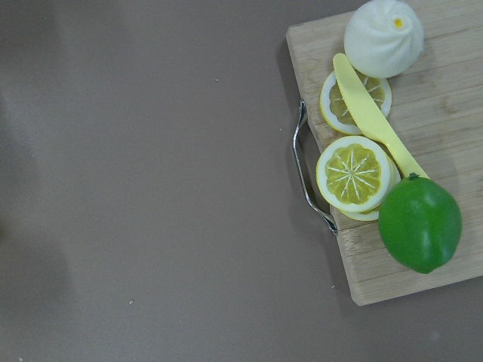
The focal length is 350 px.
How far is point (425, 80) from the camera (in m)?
0.290
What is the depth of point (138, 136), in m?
0.303
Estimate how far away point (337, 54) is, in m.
0.280
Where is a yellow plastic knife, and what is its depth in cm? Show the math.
Location: (366, 113)
Endpoints: (360, 131), (383, 115)
Size in pixels = sqrt((383 - 360)**2 + (131 - 115)**2) = 28 px
True size ~ 2.1 cm
Distance = focal length * true size / size in pixels = 350 * 2.1 / 28 = 26.2 cm
